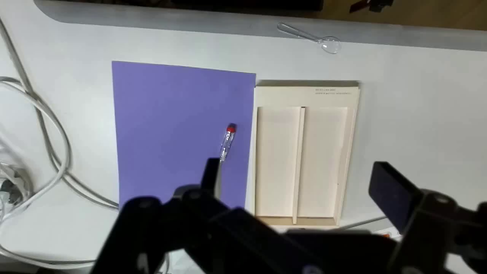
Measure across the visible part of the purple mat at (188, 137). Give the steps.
True size ≈ 25.7 cm
Endpoints: (116, 133), (249, 142)
Size in pixels = sqrt((249 - 116)^2 + (142 - 133)^2) = 133 px
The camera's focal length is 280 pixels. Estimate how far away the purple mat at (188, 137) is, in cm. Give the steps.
Distance from the camera = focal length * true size / size in pixels = 280 * 25.7 / 133 = 54.1 cm
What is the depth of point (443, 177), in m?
0.577
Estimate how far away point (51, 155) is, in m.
0.547
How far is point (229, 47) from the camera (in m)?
0.493
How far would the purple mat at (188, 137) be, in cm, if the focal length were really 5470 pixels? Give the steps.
Distance from the camera = focal length * true size / size in pixels = 5470 * 25.7 / 133 = 1057.0 cm
